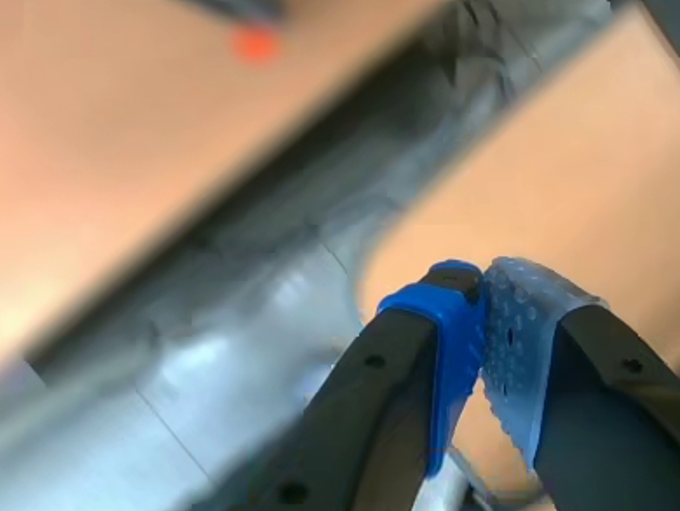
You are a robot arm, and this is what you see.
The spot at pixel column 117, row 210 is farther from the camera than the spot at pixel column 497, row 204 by 2.8 inches.
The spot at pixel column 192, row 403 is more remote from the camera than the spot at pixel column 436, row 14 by 35.3 inches.
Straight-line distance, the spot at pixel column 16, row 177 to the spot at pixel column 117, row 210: 2.8 inches.
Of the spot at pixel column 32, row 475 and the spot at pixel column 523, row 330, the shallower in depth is the spot at pixel column 523, row 330.
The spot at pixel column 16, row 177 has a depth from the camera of 18.4 inches.
